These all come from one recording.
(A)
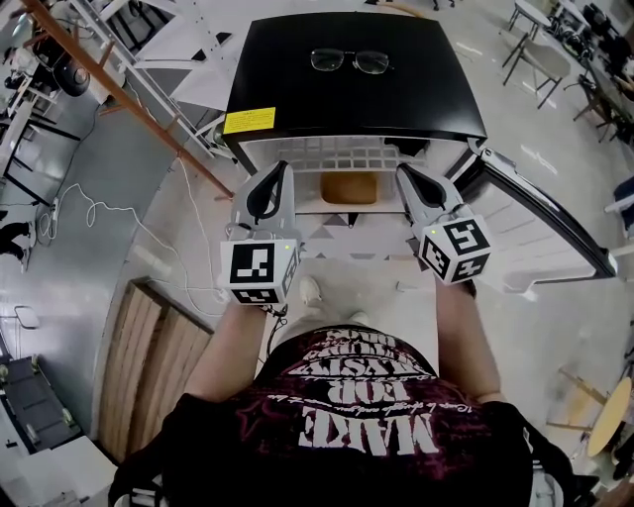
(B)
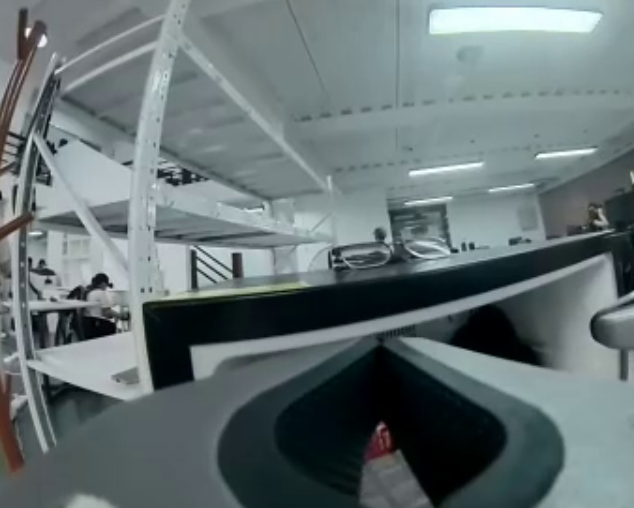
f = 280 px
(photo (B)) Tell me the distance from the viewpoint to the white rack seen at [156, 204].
The camera sees the white rack seen at [156, 204] at a depth of 59 cm.
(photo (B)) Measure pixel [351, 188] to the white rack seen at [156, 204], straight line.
The 3D distance between pixel [351, 188] and the white rack seen at [156, 204] comes to 415 cm.
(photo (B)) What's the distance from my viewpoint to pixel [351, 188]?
The camera is separated from pixel [351, 188] by 452 cm.
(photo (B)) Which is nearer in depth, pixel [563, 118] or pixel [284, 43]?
In the comparison between pixel [563, 118] and pixel [284, 43], the closer to the camera is pixel [284, 43].
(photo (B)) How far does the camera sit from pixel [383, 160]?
The scene depth at pixel [383, 160] is 422 cm.
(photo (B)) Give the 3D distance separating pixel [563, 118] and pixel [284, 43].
Between pixel [563, 118] and pixel [284, 43], the distance is 369 cm.
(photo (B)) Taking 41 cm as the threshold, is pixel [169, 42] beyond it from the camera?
Yes.
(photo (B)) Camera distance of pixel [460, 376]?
The camera sees pixel [460, 376] at a depth of 7 cm.
